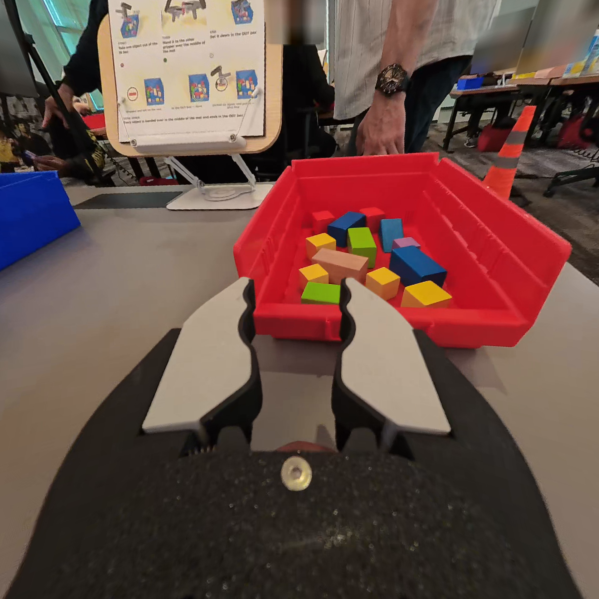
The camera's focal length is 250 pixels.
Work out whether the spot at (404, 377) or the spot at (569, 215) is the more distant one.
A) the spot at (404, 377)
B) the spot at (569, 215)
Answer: B
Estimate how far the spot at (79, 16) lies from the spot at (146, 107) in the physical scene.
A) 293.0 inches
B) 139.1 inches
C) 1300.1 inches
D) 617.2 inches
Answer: A
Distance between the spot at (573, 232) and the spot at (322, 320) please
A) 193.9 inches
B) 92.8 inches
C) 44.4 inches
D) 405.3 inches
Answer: B
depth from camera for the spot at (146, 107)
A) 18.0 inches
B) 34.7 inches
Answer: A
